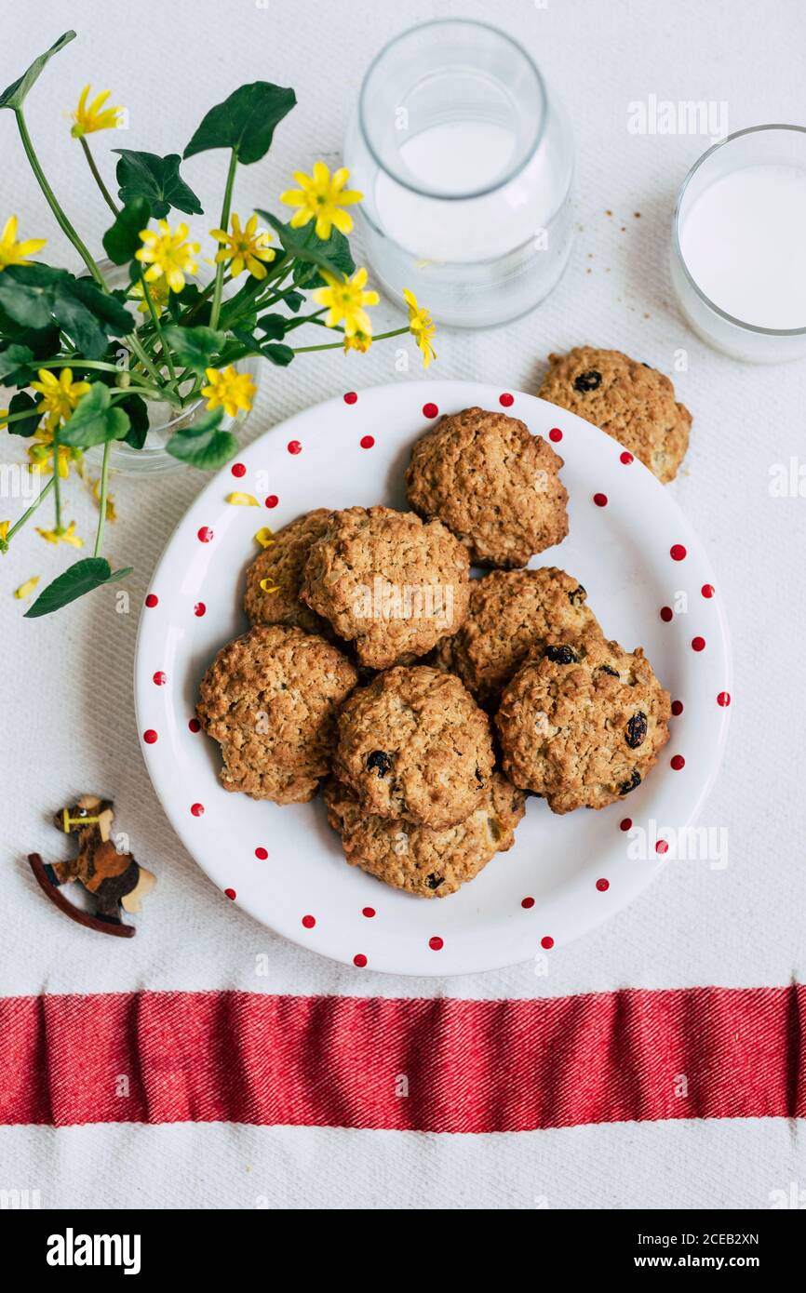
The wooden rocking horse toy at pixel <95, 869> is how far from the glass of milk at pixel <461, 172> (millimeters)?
330 mm.
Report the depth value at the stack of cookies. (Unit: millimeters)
684 mm.
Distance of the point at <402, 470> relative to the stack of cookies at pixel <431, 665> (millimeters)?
82 mm.
